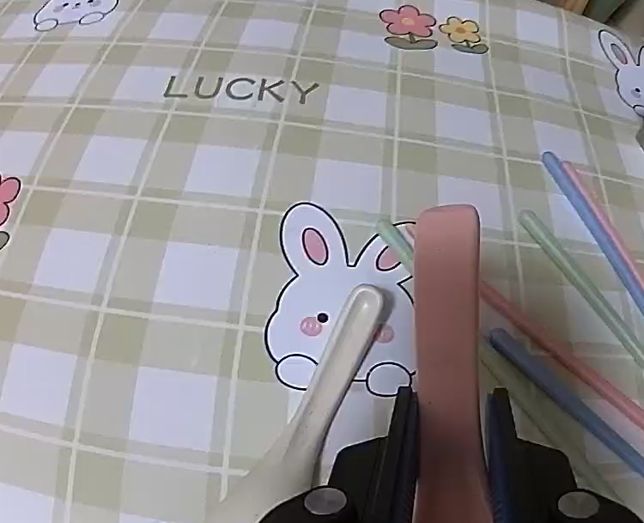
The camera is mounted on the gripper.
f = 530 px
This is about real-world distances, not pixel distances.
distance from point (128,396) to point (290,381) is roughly 2.8 inches
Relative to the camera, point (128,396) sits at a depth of 8.2 inches.
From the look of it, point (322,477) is 7.8 inches from the camera.
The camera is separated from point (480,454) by 4.3 inches.
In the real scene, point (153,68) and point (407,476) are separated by 11.8 inches, point to point.
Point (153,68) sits 12.3 inches from the camera.
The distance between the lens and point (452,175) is 11.2 inches.
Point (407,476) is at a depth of 3.7 inches.
